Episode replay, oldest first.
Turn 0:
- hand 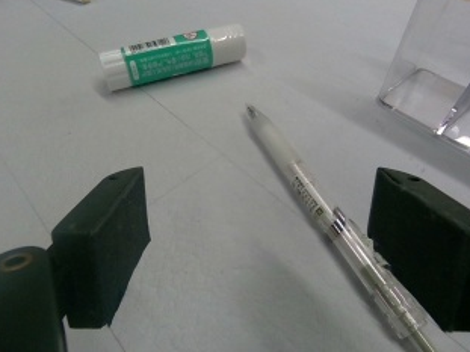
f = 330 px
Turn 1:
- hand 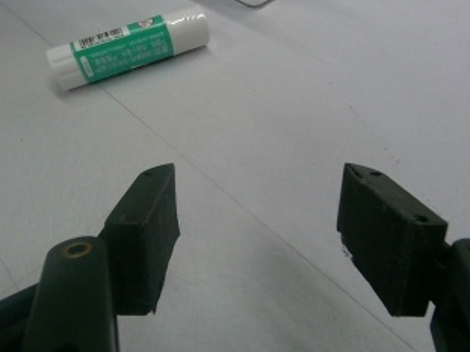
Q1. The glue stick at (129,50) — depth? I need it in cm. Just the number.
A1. 19.5

